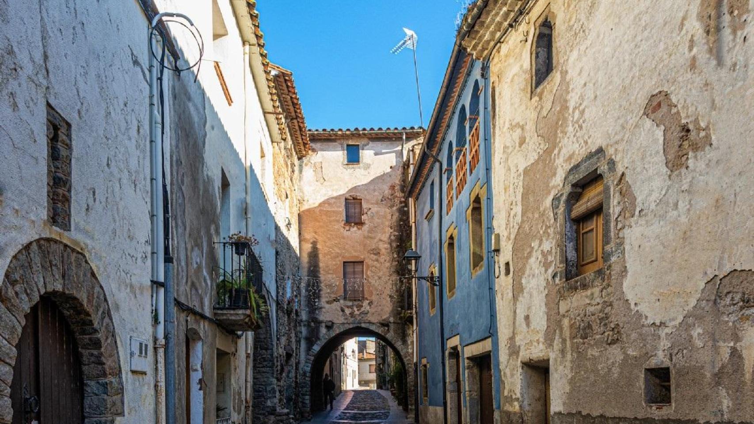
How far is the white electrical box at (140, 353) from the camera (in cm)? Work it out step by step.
Edge pixels: (139, 338), (138, 373)
Physical size ≈ 30.7 cm
Apparent size = √((139 − 138)² + (373 − 338)²) = 35 px
Focal length ≈ 800 px
Depth = focal length × physical size / apparent size = 800 × 30.7 / 35 = 701.7 cm
